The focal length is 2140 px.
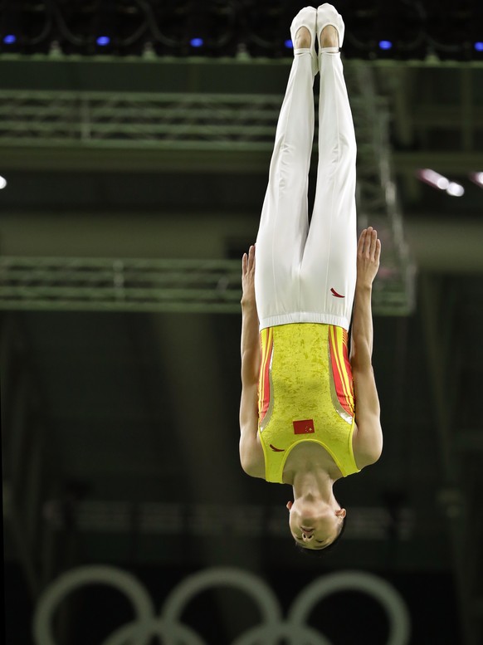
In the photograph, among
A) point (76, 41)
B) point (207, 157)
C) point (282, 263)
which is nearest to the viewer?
point (282, 263)

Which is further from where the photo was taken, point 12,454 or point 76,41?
point 12,454

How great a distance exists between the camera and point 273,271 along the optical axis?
9.04 metres

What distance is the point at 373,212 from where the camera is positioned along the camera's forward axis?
18719 mm

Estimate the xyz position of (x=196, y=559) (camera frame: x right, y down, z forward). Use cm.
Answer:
(-43, 223, 2017)

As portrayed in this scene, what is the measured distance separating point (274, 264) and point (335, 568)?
452 inches

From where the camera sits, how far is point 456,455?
20.4 meters

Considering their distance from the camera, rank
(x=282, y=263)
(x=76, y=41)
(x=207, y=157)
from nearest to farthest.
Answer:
(x=282, y=263) < (x=76, y=41) < (x=207, y=157)

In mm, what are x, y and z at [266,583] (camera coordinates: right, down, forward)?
(236, 2434, 19906)

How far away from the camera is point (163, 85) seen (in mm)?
19672

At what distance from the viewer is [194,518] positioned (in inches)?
798

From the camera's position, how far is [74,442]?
21.1 m

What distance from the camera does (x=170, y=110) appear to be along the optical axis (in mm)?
17141

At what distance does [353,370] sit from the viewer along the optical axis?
9258 millimetres

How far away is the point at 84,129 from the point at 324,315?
893cm

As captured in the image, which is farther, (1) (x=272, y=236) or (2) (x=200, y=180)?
(2) (x=200, y=180)

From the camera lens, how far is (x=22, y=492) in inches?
793

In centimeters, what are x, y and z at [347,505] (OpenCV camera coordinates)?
(104, 179, 2102)

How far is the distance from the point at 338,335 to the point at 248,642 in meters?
10.6

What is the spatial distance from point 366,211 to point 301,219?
346 inches

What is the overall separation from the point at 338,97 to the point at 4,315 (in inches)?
462

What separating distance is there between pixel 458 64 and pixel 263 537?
7.10m

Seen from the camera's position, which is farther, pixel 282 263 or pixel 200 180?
pixel 200 180
